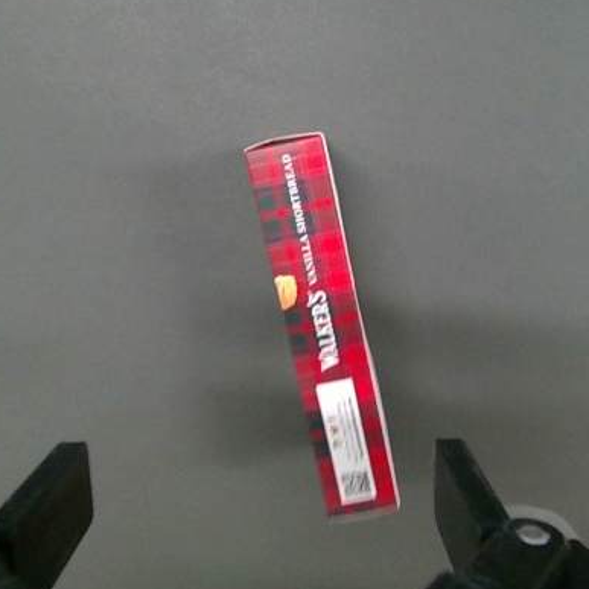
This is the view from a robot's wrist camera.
From the wrist camera view, how far is the red cookie box at (320, 326) from the fingertips?

15.1cm.

